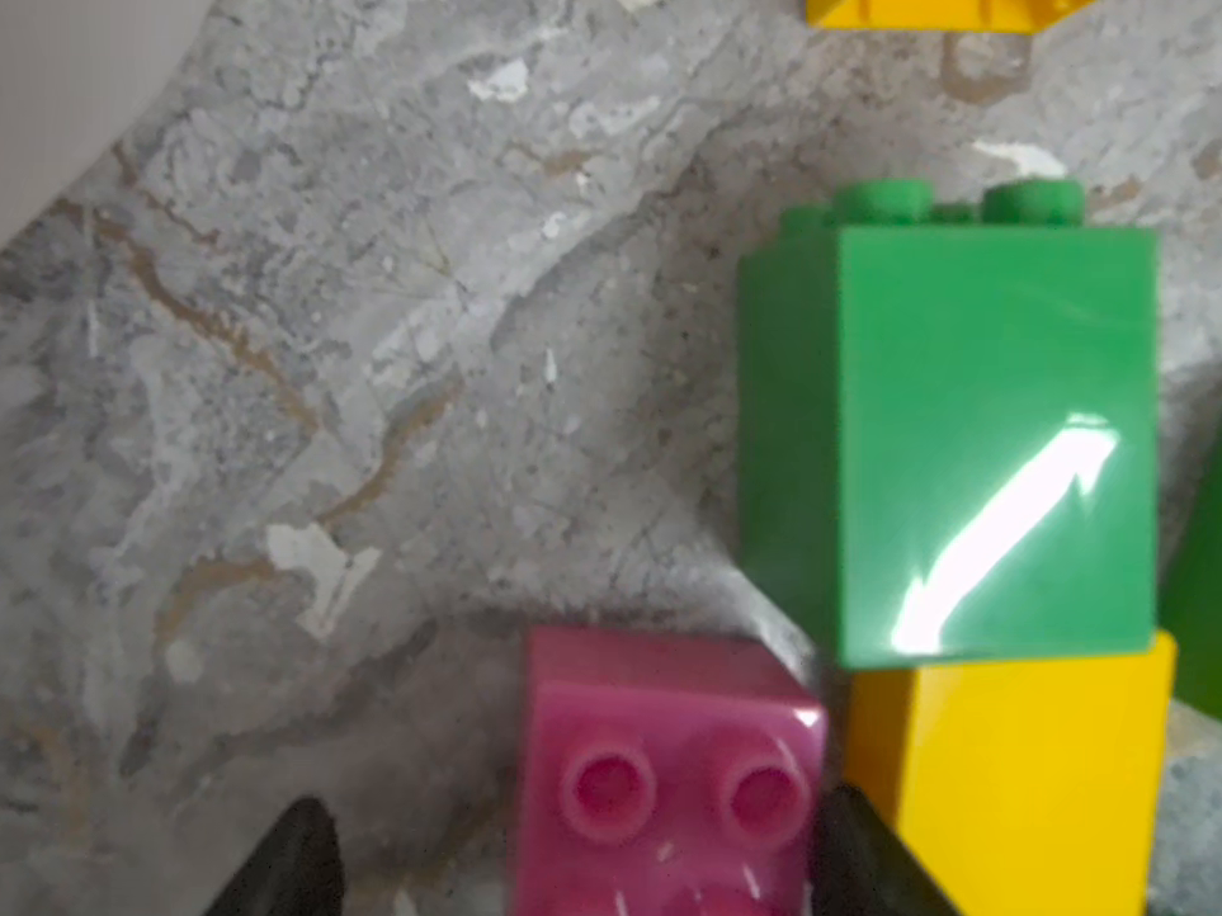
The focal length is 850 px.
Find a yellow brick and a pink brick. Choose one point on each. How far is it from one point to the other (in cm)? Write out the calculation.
Yellow brick: at (1017, 796), depth ≈ 9.7 cm
Pink brick: at (665, 820), depth ≈ 9.0 cm
Offset across the image ≈ 4.1 cm
Depth offset = 9.7 − 9.0 = 0.7 cm
Distance = √(offset across the image² + depth offset²) = √(4.1² + 0.7²) = 4.2 cm
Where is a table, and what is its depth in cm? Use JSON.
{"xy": [434, 225], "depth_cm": 10.5}
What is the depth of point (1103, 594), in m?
0.081
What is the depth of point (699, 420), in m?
0.109
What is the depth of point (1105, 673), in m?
0.098
